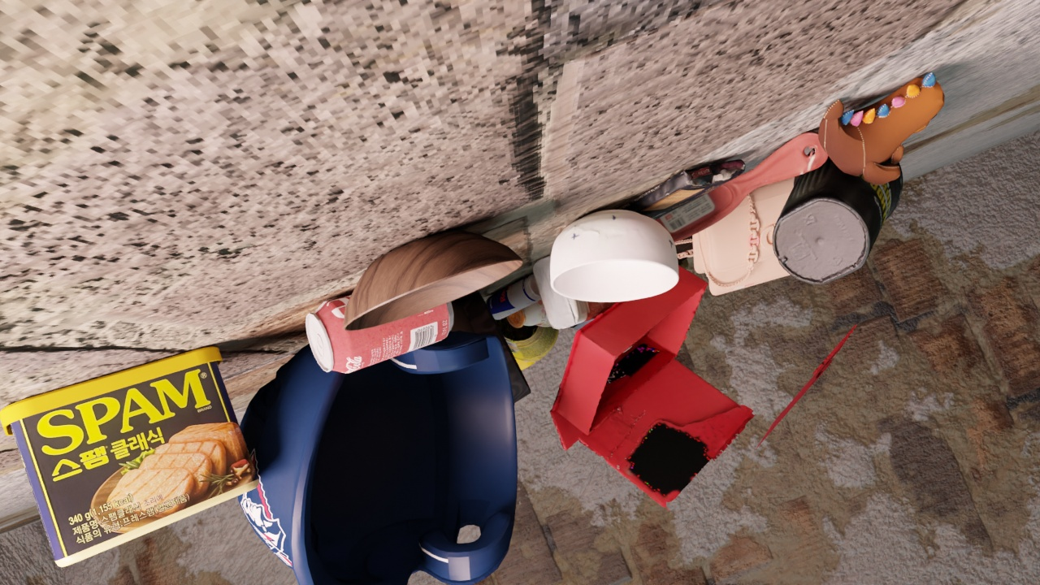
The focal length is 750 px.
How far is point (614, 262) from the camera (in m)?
0.581
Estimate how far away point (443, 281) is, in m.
0.455
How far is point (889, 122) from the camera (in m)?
0.523
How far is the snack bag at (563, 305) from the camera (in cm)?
86.6
